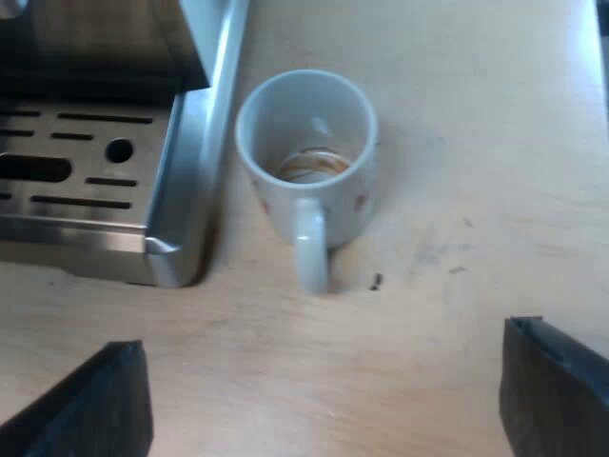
Input: Is the breadth of the mug near column 305, row 130 smaller than 40 mm?
Output: No
Input: From end to end, how long is the mug near column 305, row 130 (mm)? Reply in plain English.
Output: At its longest, the mug near column 305, row 130 measures roughly 117 mm.
Input: how far is it the slotted drip tray near column 81, row 162 to the espresso machine near column 117, row 88
Give it in mm. Reply in plain English.
Output: The direct distance between the slotted drip tray near column 81, row 162 and the espresso machine near column 117, row 88 works out to 61 mm.
Input: Estimate the distance between the camera and the espresso machine near column 117, row 88. Give it in mm. Reply in plain English.
Output: The estimated depth of the espresso machine near column 117, row 88 from the camera is 404 mm.
